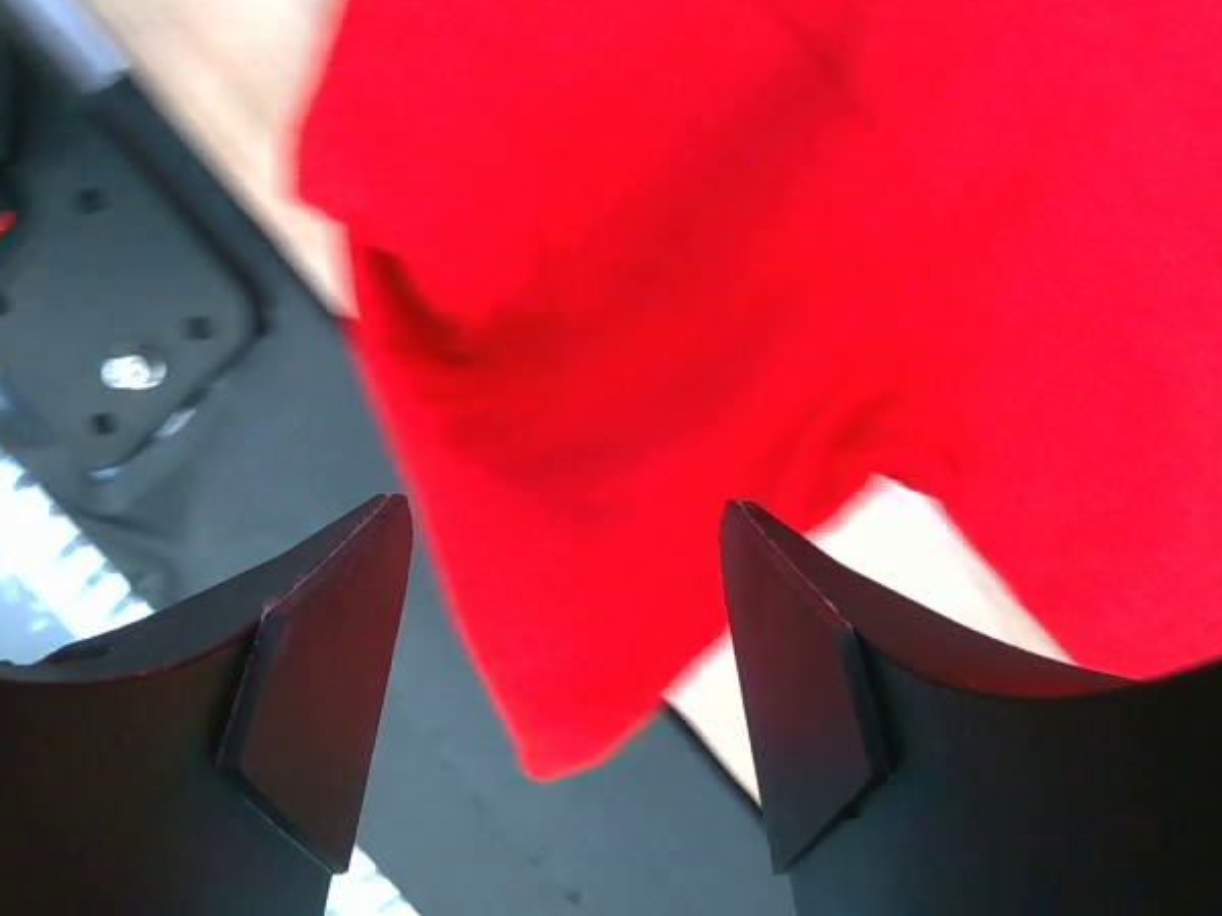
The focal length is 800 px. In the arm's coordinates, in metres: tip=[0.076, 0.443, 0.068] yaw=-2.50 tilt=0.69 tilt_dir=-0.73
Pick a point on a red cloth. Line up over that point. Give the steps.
Red cloth: pixel (772, 221)
Where the gripper would land: (591, 466)
Error right in the picture ≈ 0.040 m
Error up in the picture ≈ 0.056 m
Picture right, in the arm's axes = (cos(yaw), sin(yaw)) = (cos(-2.50), sin(-2.50)) = (-0.801, -0.598)
Picture up, in the arm's axes = (-sin(yaw), cos(yaw)) = (0.598, -0.801)
Move = error right · picture right + error up · picture up = 0.040 · (-0.801, -0.598) + 0.056 · (0.598, -0.801) = (0.001, -0.069) m
Target = tip + move = (0.076, 0.443) + (0.001, -0.069) = (0.077, 0.374) m
Length of the move = √(0.001² + (-0.069)²) = 0.069 m
Already lined up (within 0.02 m)? 0.069 ≥ 0.02, so no
